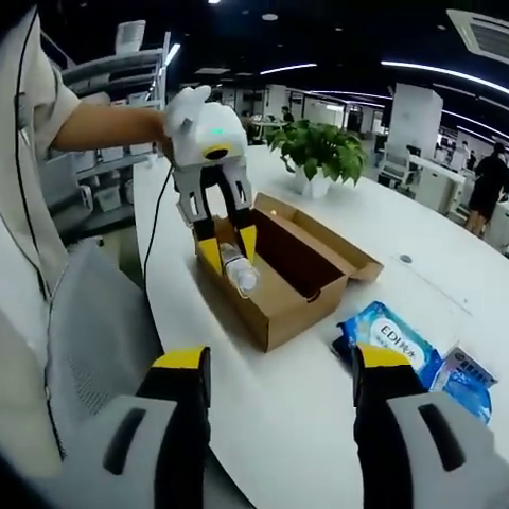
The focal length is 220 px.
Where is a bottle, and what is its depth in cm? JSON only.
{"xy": [243, 276], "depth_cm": 21.9}
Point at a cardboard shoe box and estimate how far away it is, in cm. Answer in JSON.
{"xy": [304, 264], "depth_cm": 41.7}
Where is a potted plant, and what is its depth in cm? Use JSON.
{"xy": [326, 154], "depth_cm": 71.0}
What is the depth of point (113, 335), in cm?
24.0
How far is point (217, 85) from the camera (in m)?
5.149
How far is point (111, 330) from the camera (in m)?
0.241
